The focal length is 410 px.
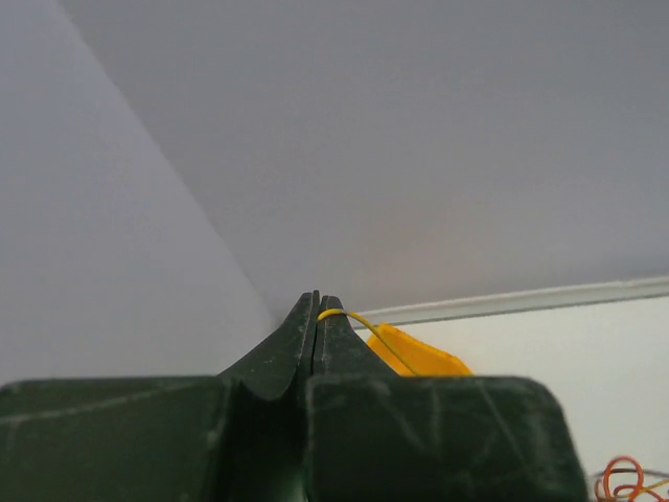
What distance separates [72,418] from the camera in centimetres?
3.2

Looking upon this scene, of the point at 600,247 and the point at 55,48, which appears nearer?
the point at 55,48

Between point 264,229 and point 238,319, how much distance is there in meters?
0.162

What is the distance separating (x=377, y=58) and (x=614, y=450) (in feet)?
1.855

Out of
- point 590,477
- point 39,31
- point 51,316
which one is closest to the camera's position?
point 51,316

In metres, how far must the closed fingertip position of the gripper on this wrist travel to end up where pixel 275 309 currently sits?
0.683

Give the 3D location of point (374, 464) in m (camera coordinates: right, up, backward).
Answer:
(0.003, -0.015, -0.030)

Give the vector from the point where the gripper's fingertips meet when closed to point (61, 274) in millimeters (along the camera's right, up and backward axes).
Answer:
(-260, -1, -241)

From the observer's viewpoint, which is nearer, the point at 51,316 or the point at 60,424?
the point at 60,424

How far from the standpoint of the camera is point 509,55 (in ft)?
1.468

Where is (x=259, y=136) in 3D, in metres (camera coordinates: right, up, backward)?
(-0.104, 0.161, -0.547)

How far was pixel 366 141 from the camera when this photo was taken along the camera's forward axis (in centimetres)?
54.1

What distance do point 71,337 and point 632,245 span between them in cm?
76.3

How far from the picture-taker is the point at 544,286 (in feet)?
2.345

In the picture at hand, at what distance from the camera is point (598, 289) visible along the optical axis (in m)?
0.687

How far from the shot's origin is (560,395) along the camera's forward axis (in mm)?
580

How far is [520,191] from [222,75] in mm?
427

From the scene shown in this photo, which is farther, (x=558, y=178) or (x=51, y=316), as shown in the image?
(x=558, y=178)

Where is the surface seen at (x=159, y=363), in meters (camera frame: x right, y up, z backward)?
(-0.218, -0.130, -0.498)

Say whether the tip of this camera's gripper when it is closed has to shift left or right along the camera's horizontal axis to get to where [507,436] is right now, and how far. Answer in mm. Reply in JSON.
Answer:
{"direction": "right", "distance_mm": 19}

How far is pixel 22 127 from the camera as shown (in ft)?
1.232

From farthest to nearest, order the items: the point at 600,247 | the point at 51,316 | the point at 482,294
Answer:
1. the point at 482,294
2. the point at 600,247
3. the point at 51,316

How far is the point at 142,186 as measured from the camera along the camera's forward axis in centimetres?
52.0

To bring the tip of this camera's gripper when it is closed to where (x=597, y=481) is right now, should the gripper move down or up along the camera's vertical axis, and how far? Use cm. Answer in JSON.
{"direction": "down", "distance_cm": 26.1}

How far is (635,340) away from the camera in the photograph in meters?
0.605

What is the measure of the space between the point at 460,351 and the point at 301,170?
389 mm

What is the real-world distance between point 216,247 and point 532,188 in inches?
19.20
